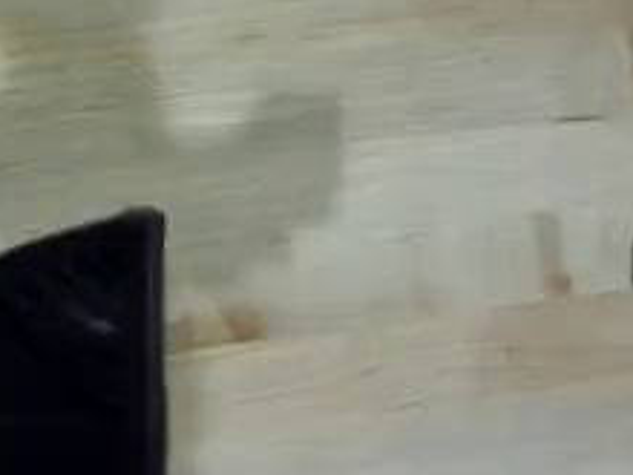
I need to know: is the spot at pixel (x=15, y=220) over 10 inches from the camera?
Yes
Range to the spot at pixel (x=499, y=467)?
22.1 inches
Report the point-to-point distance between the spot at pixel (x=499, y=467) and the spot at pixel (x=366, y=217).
5.8 inches
